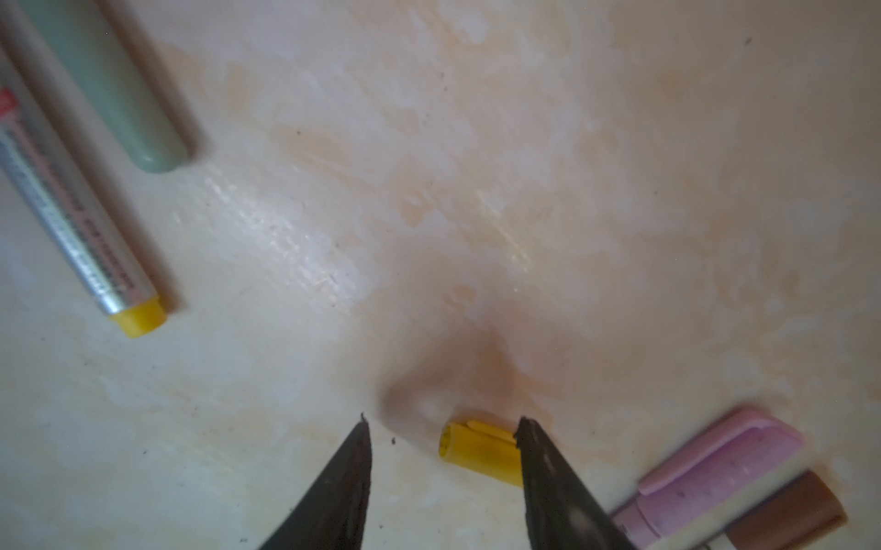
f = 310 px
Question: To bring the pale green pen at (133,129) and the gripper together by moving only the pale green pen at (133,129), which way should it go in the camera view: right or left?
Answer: right

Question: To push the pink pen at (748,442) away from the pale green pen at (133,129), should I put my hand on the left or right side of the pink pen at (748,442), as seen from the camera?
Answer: left

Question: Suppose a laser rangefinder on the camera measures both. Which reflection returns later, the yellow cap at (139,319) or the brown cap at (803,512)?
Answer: the brown cap

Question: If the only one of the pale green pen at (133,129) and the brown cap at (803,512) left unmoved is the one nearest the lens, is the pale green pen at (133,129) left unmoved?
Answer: yes

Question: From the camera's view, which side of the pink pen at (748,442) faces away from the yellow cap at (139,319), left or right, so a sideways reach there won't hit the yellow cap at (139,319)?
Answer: right

